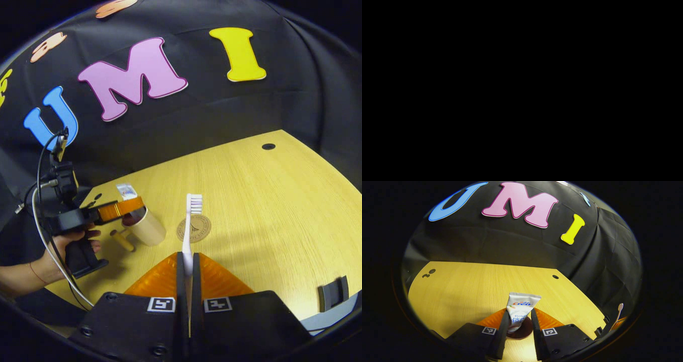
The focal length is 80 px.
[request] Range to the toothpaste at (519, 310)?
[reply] About 120mm
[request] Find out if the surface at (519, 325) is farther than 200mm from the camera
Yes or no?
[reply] No
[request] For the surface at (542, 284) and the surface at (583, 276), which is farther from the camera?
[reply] The surface at (583, 276)
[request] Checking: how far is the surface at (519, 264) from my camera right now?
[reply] About 543mm
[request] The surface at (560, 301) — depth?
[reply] About 342mm
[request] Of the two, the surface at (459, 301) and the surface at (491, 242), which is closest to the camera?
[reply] The surface at (459, 301)
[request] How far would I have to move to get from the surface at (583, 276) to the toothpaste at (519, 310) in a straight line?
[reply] About 897mm
